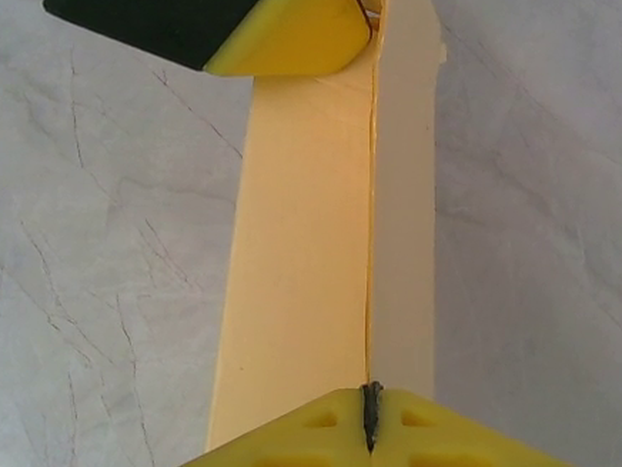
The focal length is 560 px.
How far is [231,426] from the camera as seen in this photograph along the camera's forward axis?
0.372 ft

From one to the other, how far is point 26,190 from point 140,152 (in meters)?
0.048

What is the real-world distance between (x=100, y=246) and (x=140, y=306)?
30 mm

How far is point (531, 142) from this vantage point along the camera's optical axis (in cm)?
25.4

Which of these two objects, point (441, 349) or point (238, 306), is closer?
point (238, 306)

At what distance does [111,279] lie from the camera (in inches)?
9.13

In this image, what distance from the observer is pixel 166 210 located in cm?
24.0

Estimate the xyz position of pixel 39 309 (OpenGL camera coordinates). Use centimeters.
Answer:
(-10.5, -2.9, -22.8)

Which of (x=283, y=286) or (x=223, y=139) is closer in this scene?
(x=283, y=286)

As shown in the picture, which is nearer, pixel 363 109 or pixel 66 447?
pixel 363 109

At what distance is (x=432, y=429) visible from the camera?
75 millimetres

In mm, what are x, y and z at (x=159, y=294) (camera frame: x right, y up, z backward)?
(-60, -24, -231)

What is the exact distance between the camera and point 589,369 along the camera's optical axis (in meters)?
0.228

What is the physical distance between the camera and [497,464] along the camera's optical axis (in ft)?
0.216

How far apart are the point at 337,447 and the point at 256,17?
87 mm

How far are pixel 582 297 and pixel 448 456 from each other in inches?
7.67

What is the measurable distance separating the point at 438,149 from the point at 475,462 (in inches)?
7.80

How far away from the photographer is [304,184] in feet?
0.412

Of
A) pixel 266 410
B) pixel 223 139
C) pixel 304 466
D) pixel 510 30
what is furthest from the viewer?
pixel 510 30

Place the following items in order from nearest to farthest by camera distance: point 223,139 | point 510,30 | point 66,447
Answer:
point 66,447, point 223,139, point 510,30

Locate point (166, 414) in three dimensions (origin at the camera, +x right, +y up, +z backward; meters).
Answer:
(-0.054, -0.068, -0.219)

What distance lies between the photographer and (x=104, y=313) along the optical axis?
0.228 meters

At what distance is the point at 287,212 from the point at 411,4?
0.056m
